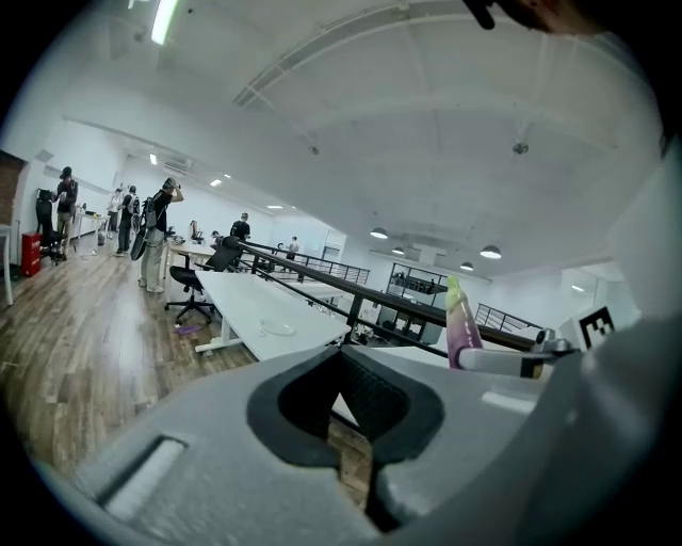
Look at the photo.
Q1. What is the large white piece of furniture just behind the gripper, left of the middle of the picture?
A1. It is a white table.

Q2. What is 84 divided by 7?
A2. 84 divided by 7 is 12.

Q3. camera to point (301, 160) distance pls
Use metres. Leave out the unit.
A3. 3.42

Q4. For this image, determine the depth of point (467, 199). Use metres. Leave out the unit.
A4. 3.39

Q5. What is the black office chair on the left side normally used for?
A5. Sitting on

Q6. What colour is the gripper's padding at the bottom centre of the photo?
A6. The gripper's padding is black.

Q7. For this image, determine the depth of the plate @ (279, 328). Use metres. Leave out the unit.
A7. 0.77

